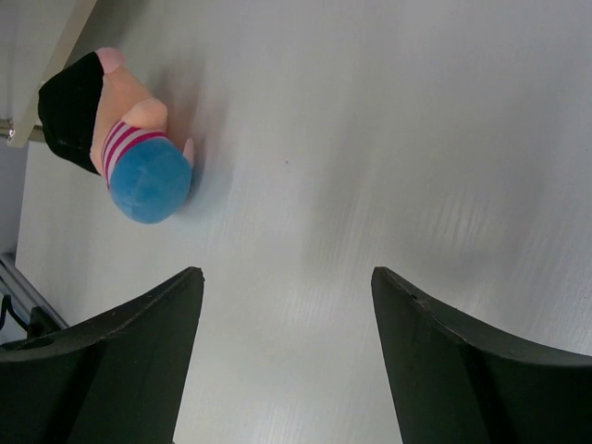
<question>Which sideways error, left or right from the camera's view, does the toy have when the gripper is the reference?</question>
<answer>Left</answer>
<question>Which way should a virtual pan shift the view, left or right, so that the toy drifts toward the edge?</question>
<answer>Right</answer>
